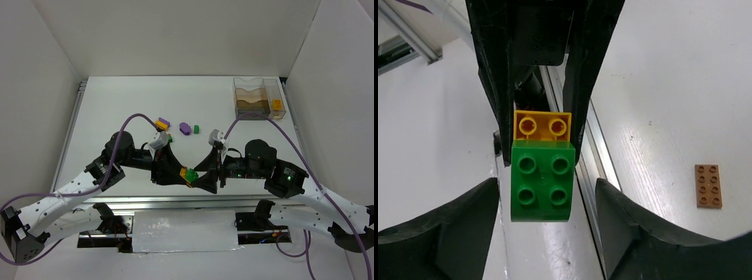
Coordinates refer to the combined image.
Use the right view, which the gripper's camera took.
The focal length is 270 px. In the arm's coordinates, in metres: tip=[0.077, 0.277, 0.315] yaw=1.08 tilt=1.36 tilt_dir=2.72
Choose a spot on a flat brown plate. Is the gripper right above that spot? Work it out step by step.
Flat brown plate: at (708, 186)
Going straight down, the gripper lands at: (545, 183)
Gap right in the image ≈ 0.142 m
Gap up in the image ≈ 0.084 m
Image right, in the arm's axes = (cos(yaw), sin(yaw)) = (cos(1.08), sin(1.08)) = (0.471, 0.882)
Image up, in the arm's axes = (-sin(yaw), cos(yaw)) = (-0.882, 0.471)
Move = gap right * image right + gap up * image up = 0.142 * (0.471, 0.882) + 0.084 * (-0.882, 0.471) = (-0.007, 0.165) m
Target = tip + move = (0.077, 0.277) + (-0.007, 0.165) = (0.070, 0.442) m
Length of the move = sqrt((-0.007)^2 + 0.165^2) = 0.165 m
Lined up (within 0.02 m)? 0.165 >= 0.02, so no
